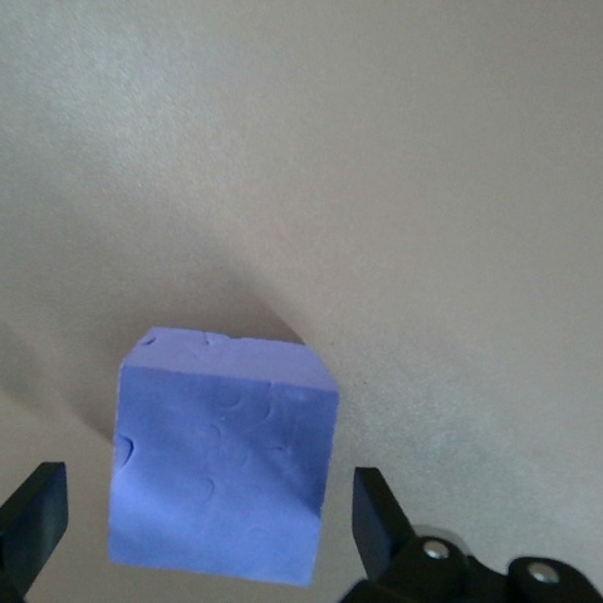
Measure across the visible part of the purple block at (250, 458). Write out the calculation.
True size ≈ 5.9 cm
Opposite edges: (115, 442), (327, 468)
Apparent size = sqrt((327 - 115)^2 + (468 - 442)^2) = 214 px
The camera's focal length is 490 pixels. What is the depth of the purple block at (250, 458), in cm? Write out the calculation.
Depth = focal length * true size / apparent size = 490 * 5.9 / 214 = 13.5 cm
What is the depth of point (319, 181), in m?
0.18
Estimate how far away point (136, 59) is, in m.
0.17
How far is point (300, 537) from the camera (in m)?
0.14
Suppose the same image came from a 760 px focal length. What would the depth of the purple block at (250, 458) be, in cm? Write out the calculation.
Depth = focal length * true size / apparent size = 760 * 5.9 / 214 = 21.0 cm
